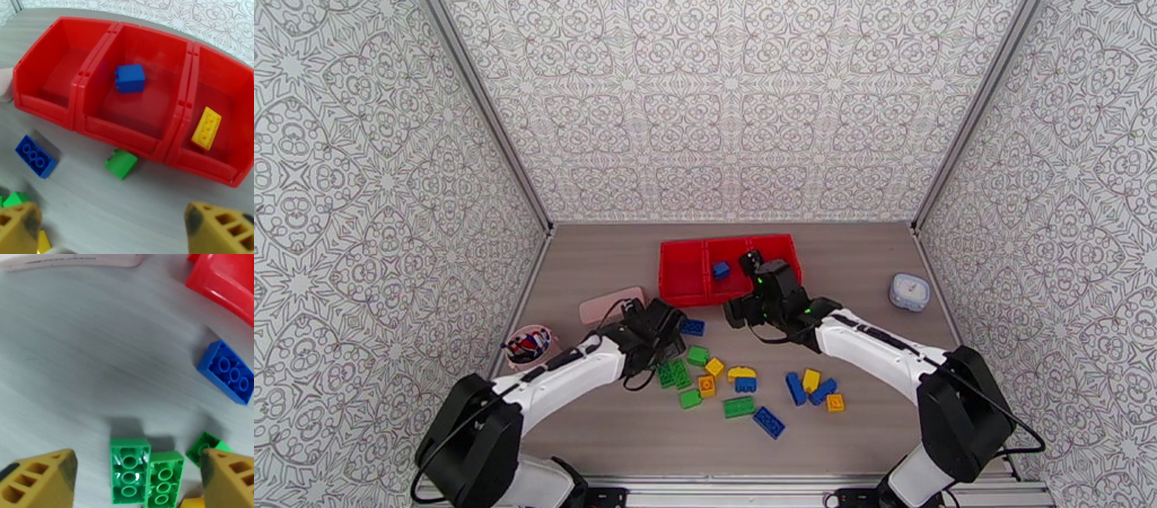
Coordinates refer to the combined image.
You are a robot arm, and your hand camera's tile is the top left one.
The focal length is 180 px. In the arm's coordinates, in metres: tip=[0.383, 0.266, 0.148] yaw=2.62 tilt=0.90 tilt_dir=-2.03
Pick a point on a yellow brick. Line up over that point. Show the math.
Yellow brick: at (207, 127)
Going straight down, the gripper lands at: (124, 207)
Offset right in the image ≈ 0.127 m
Offset up in the image ≈ 0.103 m
Image right, in the arm's axes = (cos(yaw), sin(yaw)) = (cos(2.62), sin(2.62)) = (-0.867, 0.498)
Image up, in the arm's axes = (-sin(yaw), cos(yaw)) = (-0.498, -0.867)
Move = offset right × image right + offset up × image up = 0.127 × (-0.867, 0.498) + 0.103 × (-0.498, -0.867) = (-0.161, -0.026) m
New position = tip + move = (0.383, 0.266) + (-0.161, -0.026) = (0.222, 0.240) m
Length of the move = √((-0.161)² + (-0.026)²) = 0.163 m
Lined up already (within 0.02 m)? 0.163 ≥ 0.02, so no
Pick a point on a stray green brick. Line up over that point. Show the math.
Stray green brick: at (121, 164)
Going straight down, the gripper lands at: (124, 207)
Offset right in the image ≈ -0.002 m
Offset up in the image ≈ 0.054 m
Image right, in the arm's axes = (cos(yaw), sin(yaw)) = (cos(2.62), sin(2.62)) = (-0.867, 0.498)
Image up, in the arm's axes = (-sin(yaw), cos(yaw)) = (-0.498, -0.867)
Move = offset right × image right + offset up × image up = -0.002 × (-0.867, 0.498) + 0.054 × (-0.498, -0.867) = (-0.025, -0.048) m
New position = tip + move = (0.383, 0.266) + (-0.025, -0.048) = (0.358, 0.218) m
Length of the move = √((-0.025)² + (-0.048)²) = 0.054 m
Lined up already (within 0.02 m)? 0.054 ≥ 0.02, so no
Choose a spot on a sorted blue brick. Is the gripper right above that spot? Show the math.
Sorted blue brick: at (130, 78)
Going straight down, the gripper lands at: (124, 207)
Offset right in the image ≈ 0.014 m
Offset up in the image ≈ 0.175 m
Image right, in the arm's axes = (cos(yaw), sin(yaw)) = (cos(2.62), sin(2.62)) = (-0.867, 0.498)
Image up, in the arm's axes = (-sin(yaw), cos(yaw)) = (-0.498, -0.867)
Move = offset right × image right + offset up × image up = 0.014 × (-0.867, 0.498) + 0.175 × (-0.498, -0.867) = (-0.099, -0.145) m
New position = tip + move = (0.383, 0.266) + (-0.099, -0.145) = (0.284, 0.121) m
Length of the move = √((-0.099)² + (-0.145)²) = 0.176 m
Lined up (within 0.02 m)? 0.176 ≥ 0.02, so no
